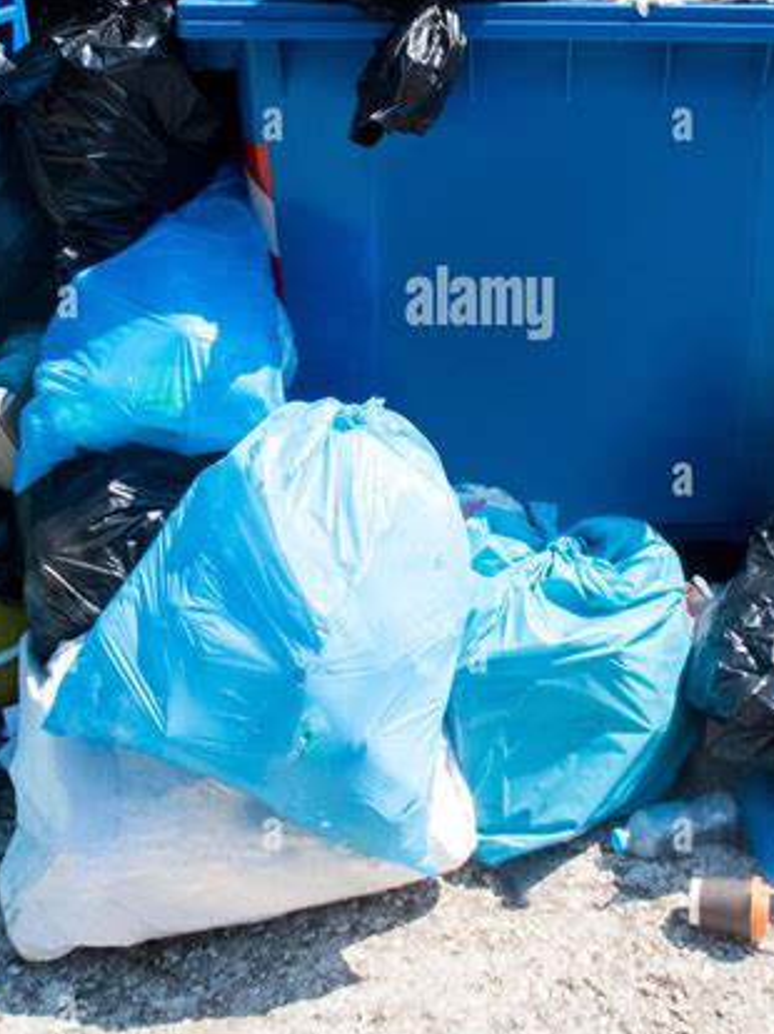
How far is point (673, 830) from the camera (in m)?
2.533
